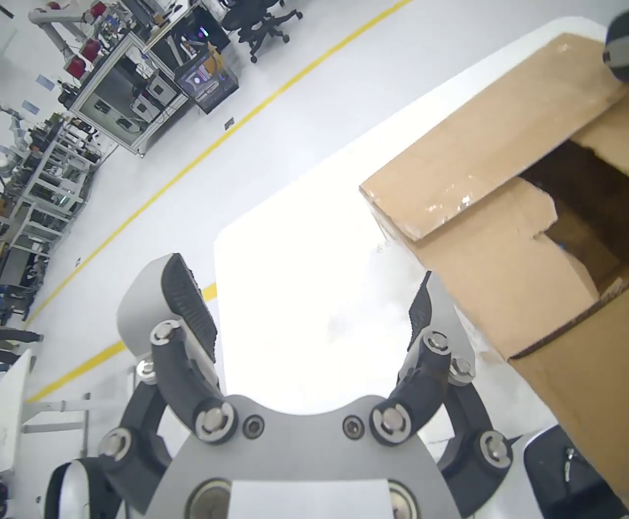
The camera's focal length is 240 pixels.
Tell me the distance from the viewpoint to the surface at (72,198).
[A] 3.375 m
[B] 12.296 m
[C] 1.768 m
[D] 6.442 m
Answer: A
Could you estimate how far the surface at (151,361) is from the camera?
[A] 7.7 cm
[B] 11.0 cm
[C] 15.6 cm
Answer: A
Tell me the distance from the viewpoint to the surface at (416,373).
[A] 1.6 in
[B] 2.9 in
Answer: B
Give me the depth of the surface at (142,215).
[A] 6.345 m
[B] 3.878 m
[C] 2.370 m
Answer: C
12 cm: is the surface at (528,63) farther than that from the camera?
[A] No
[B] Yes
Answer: B
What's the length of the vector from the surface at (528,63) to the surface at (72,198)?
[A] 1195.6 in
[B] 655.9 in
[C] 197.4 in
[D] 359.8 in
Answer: C
